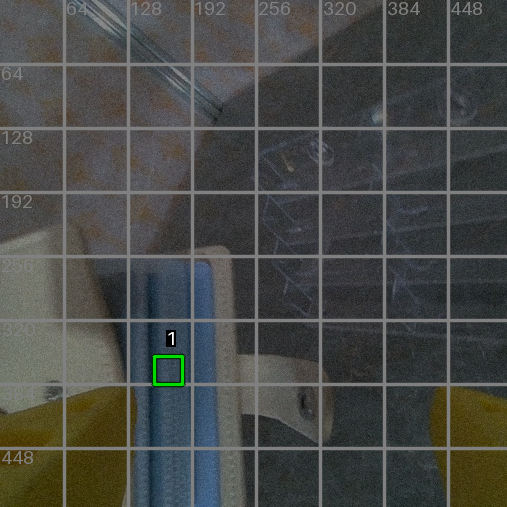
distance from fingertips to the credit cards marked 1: 5.7 cm
